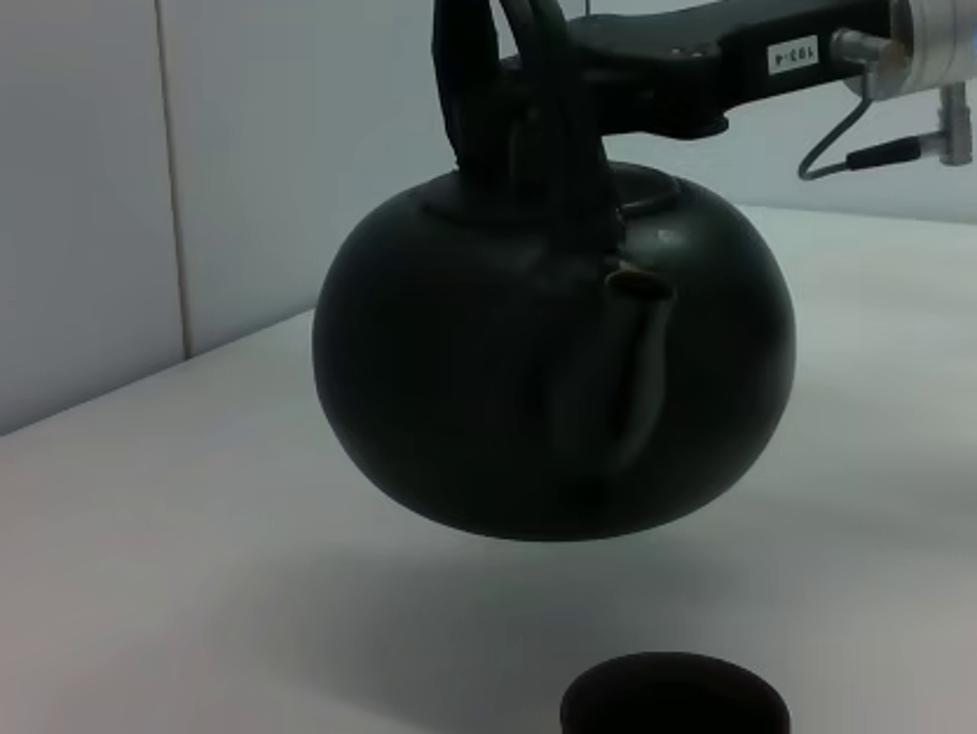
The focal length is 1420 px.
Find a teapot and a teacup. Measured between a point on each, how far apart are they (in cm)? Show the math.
Teapot: at (551, 364), depth: about 32.7 cm
Teacup: at (671, 721), depth: about 34.3 cm
Difference in the image plane: about 9.1 cm
Depth difference = 34.3 - 32.7 = 1.6 cm
Straight-line distance = sqrt(difference in the image plane^2 + depth difference^2) = sqrt(9.1^2 + 1.6^2) = 9.2 cm
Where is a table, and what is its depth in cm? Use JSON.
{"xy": [66, 587], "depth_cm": 46.4}
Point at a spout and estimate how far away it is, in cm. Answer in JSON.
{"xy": [622, 355], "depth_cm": 32.3}
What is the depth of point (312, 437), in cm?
58.5
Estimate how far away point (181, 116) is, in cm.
67.4
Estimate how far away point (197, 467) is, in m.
0.559
